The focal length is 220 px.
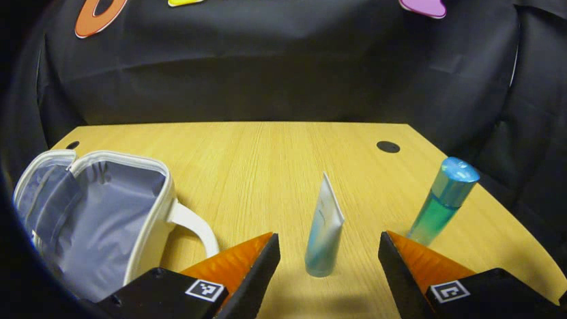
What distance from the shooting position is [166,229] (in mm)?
194

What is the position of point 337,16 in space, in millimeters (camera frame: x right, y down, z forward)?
(92, -336, 348)

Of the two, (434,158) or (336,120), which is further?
(336,120)

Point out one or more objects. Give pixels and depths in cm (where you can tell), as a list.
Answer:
- small white suitcase [99,216]
- teal bottle [444,201]: 12.7 cm
- pale blue tube [323,232]
- wooden table [284,164]: 36.0 cm

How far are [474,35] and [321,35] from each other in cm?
44.8

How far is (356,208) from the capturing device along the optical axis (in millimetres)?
269

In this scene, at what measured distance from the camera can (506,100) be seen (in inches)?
14.32

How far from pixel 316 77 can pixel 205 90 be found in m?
0.25

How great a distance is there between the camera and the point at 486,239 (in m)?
0.18

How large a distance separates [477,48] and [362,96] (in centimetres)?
40.5

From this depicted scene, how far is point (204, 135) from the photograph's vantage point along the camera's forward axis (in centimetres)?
44.2

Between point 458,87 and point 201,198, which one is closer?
point 201,198

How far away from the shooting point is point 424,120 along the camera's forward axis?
0.49 meters

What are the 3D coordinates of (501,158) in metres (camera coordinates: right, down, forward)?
(0.665, 0.013, 0.415)

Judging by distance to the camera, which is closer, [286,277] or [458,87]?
[286,277]

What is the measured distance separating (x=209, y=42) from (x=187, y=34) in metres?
0.06

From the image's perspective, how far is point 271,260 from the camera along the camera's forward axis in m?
0.13

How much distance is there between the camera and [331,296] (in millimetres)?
165
